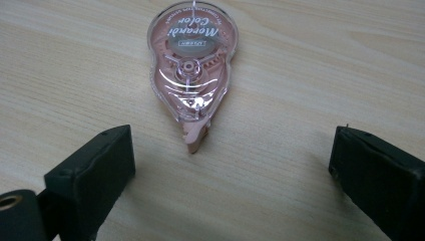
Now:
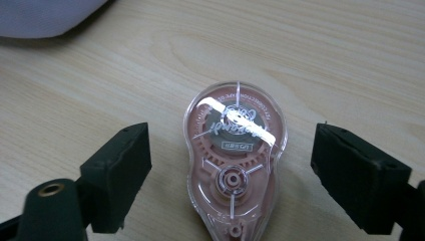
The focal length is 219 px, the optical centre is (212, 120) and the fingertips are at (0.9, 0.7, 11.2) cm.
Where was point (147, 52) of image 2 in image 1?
out of view
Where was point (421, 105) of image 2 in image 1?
[361, 17]
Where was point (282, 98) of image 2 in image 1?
[238, 20]
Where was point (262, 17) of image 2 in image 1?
out of view
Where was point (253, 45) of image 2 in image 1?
out of view
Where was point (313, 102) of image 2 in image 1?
[266, 21]
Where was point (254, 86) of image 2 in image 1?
[208, 3]
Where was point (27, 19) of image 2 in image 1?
out of view
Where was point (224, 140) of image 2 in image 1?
[181, 40]
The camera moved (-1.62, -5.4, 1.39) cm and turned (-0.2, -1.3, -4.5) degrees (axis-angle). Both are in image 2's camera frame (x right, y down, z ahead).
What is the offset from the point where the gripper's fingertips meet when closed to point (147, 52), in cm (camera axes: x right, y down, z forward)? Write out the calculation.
Same point in image 1: out of view, so can't triangulate
Depth by eye ≈ 15.0 cm
Right of the camera = (x − centre x) × depth / focal length = (147 − 212) × 15.0 / 219 = -4.5 cm
Down from the camera = (y − centre y) × depth / focal length = (52 − 120) × 15.0 / 219 = -4.7 cm
From the fingertips = (right, down, depth) − fingertips = (-4.5, -4.7, 15.0) − (0.9, 0.7, 11.2) = (-5.4, -5.4, 3.8) cm
Between the fingers? no
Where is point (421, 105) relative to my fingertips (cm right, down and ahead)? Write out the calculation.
Same point in image 1: (361, 17)
Lens distortion: small
Without the rotation = (361, 17) rotated by (0.2, 1.3, 4.5) degrees = (376, 27)
Shift in y = 27 − 105 = -78 px
Pixels from centre = 27 − 120 = -93 px
Depth = (focal length × move down − pixels from centre × move ahead) / shift = (219 × (-5.4) − (-93) × 1.39) / (-78) = (-1182.6 − (-129.27)) / (-78) = -1053.33 / (-78) = 13.5 cm
Right of the camera = (x − centre x) × depth / focal length = (421 − 212) × 13.5 / 219 = 12.9 cm
Down from the camera = (y − centre y) × depth / focal length = (105 − 120) × 13.5 / 219 = -0.9 cm
From the fingertips = (right, down, depth) − fingertips = (12.9, -0.9, 13.5) − (0.9, 0.7, 11.2) = (12.0, -1.6, 2.3) cm
Between the fingers? no
